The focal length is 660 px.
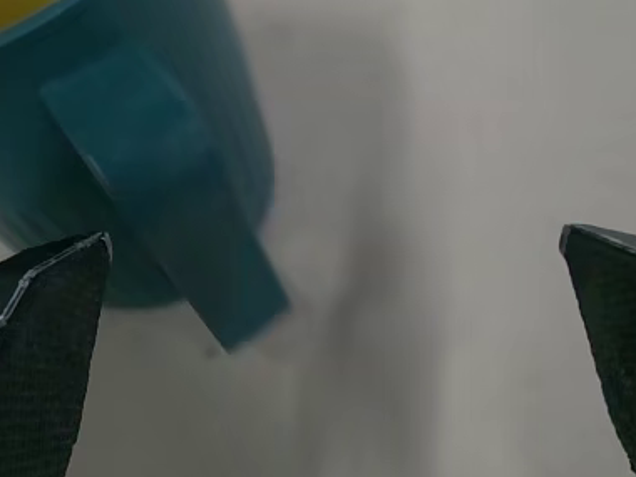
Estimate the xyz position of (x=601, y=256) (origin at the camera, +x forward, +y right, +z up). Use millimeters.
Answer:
(92, 38, -2)

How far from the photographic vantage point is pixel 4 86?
9.2 cm

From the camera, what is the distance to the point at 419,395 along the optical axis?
0.139 meters

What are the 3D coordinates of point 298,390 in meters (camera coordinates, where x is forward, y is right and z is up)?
(0.143, -0.004, -0.032)

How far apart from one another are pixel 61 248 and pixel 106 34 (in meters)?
0.034

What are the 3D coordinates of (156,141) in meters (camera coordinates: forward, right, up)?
(0.093, -0.023, 0.014)

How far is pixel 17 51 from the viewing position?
0.291 ft

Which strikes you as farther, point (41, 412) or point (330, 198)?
point (330, 198)

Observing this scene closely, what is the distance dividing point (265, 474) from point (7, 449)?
0.254 feet

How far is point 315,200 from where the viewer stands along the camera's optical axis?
16.6 centimetres

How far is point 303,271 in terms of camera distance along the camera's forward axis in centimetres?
15.6

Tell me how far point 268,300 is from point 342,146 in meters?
0.050

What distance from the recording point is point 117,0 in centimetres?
9.4

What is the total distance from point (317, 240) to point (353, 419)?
0.140 feet

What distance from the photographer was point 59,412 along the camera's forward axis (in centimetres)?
7.7

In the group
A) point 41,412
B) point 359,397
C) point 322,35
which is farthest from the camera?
point 322,35

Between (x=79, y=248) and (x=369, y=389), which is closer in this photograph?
(x=79, y=248)

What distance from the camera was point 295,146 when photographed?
0.175 metres

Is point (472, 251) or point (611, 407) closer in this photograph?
point (611, 407)

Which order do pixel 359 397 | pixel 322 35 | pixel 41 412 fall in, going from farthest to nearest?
pixel 322 35
pixel 359 397
pixel 41 412

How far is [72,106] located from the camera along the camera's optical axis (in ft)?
0.306

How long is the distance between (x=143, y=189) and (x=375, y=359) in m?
0.070

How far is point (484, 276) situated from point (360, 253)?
0.028 meters
